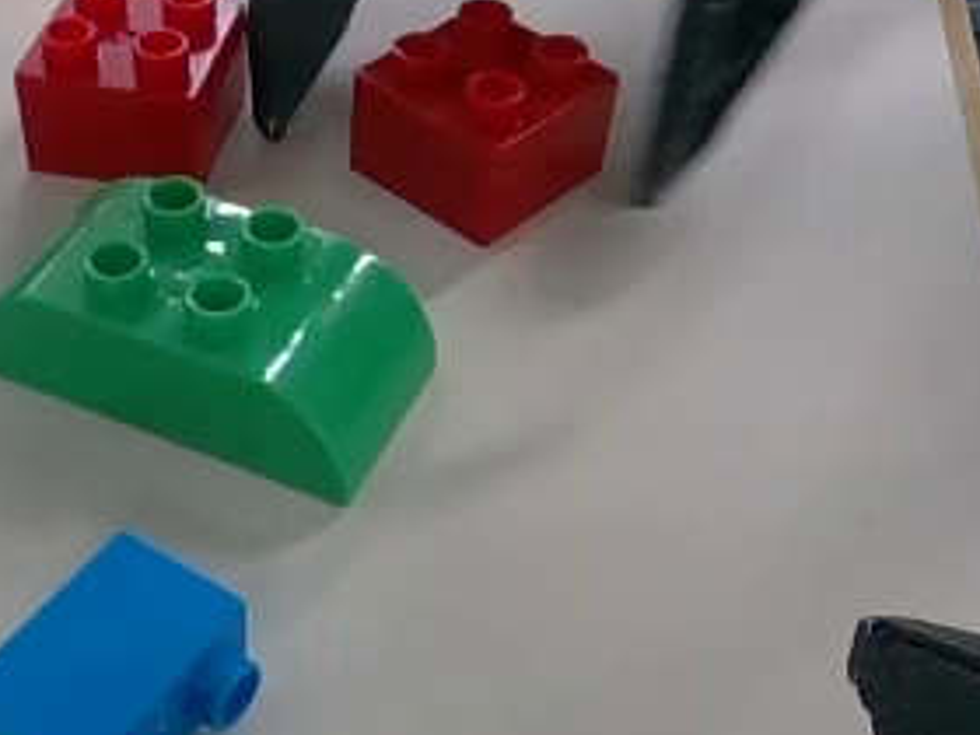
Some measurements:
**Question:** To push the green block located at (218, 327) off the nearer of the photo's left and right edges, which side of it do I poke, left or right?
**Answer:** Right.

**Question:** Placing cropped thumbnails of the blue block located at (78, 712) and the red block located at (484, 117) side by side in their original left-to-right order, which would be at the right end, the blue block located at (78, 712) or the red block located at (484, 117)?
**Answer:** The red block.

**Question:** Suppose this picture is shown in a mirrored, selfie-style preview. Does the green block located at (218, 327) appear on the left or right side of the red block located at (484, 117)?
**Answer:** Right.

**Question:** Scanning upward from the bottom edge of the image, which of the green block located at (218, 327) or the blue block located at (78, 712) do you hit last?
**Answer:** The green block.

